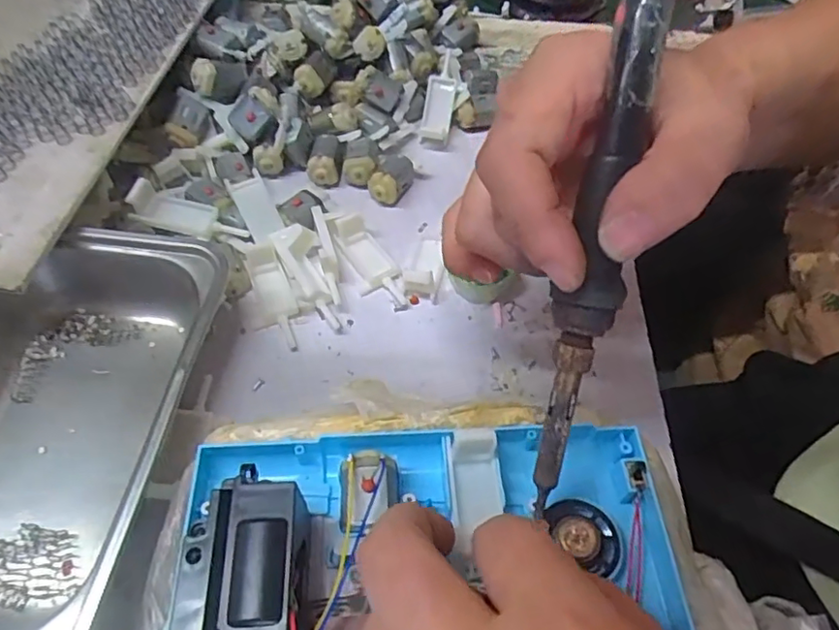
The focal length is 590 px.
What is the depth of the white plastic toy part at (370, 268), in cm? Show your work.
Endpoints: (348, 214), (398, 310)
True span ≈ 5.7 cm
Span in the image = sqrt((398 - 348)^2 + (310 - 214)^2) = 108 px
Depth = focal length * true span / span in the image = 590 * 5.7 / 108 = 31.1 cm
